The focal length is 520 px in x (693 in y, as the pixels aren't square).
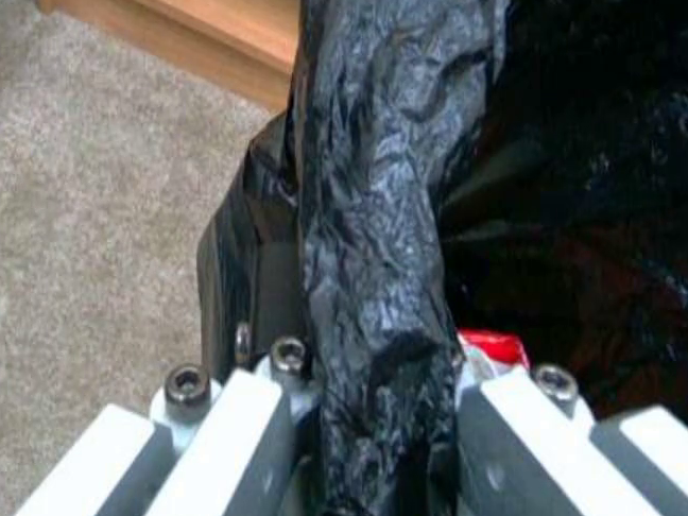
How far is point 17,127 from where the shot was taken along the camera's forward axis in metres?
0.485

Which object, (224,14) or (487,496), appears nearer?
(487,496)

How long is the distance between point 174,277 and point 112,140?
0.475 feet

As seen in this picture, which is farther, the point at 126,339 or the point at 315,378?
the point at 126,339

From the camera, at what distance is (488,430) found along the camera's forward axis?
0.090 meters

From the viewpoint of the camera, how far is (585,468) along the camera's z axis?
0.254 ft

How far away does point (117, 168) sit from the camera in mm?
513

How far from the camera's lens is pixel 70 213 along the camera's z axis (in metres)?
0.466

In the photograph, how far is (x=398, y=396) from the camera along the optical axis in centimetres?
9.3

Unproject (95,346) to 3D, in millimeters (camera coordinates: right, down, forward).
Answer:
(-210, 56, 419)

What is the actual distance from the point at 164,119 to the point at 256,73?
0.399 feet

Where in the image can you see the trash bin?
[393,160]

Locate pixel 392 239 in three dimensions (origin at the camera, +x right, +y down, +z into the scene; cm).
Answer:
(0.9, -0.3, 9.9)

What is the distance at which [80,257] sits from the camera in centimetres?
44.9

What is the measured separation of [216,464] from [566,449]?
5.1 centimetres

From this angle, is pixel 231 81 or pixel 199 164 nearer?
pixel 199 164

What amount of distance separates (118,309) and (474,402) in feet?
1.358

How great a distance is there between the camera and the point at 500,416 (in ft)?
0.286
